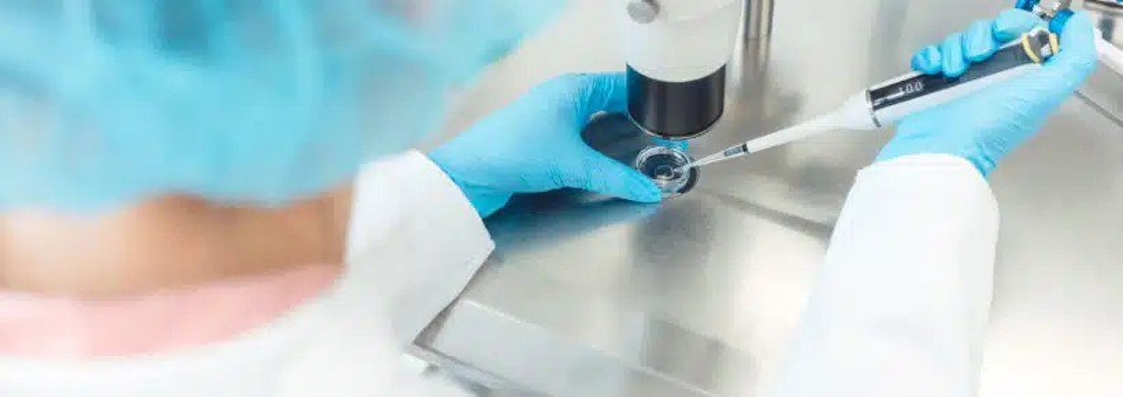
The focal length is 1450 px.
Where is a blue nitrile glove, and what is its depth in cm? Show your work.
Position in the image: (544, 145)
Endpoints: (437, 164), (623, 110)
Span in the image = √((623 − 437)² + (164 − 110)²) = 194 px
True span ≈ 13.9 cm
Depth = focal length × true span ÷ span in the image = 1450 × 13.9 ÷ 194 = 103.9 cm
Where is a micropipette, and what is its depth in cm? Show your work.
Position in the image: (907, 96)
Endpoints: (682, 167), (1057, 44)
Span in the image = √((1057 − 682)² + (167 − 44)²) = 395 px
True span ≈ 26.3 cm
Depth = focal length × true span ÷ span in the image = 1450 × 26.3 ÷ 395 = 96.5 cm
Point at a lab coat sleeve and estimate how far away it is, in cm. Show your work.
Position in the image: (412, 240)
Endpoints: (404, 154), (419, 333)
Span in the image = √((419 − 404)² + (333 − 154)²) = 180 px
True span ≈ 11.8 cm
Depth = focal length × true span ÷ span in the image = 1450 × 11.8 ÷ 180 = 95.1 cm
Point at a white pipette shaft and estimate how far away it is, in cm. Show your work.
Position in the image: (771, 140)
Endpoints: (684, 167), (836, 118)
Span in the image = √((836 − 684)² + (167 − 118)²) = 160 px
True span ≈ 11.1 cm
Depth = focal length × true span ÷ span in the image = 1450 × 11.1 ÷ 160 = 100.6 cm
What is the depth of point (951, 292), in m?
0.860
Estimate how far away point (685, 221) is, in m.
1.003
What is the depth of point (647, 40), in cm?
86.7
